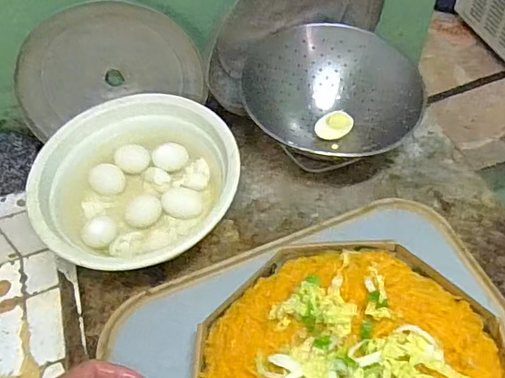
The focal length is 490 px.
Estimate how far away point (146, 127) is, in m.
0.590
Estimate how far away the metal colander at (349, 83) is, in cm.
67.1
